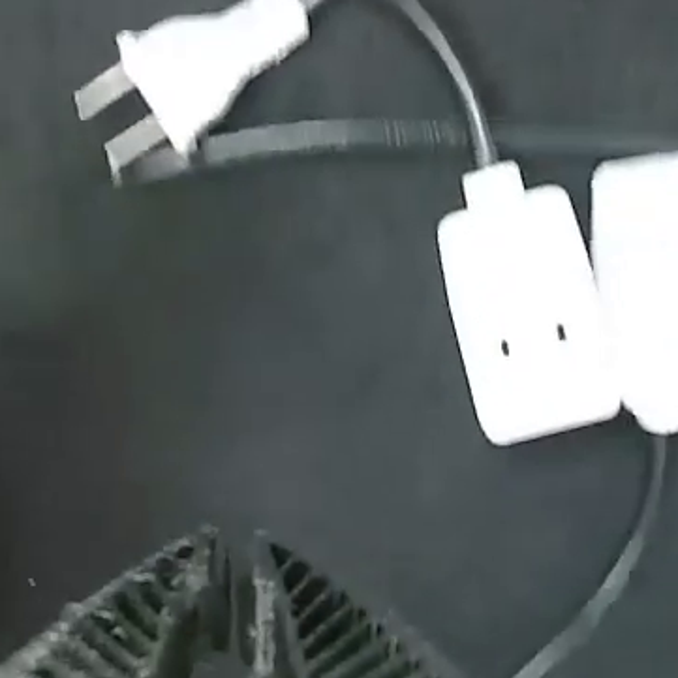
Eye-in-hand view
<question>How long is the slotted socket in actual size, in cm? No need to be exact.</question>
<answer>6</answer>
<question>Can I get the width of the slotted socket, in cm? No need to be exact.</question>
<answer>3</answer>
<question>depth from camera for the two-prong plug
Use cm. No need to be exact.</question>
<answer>18</answer>
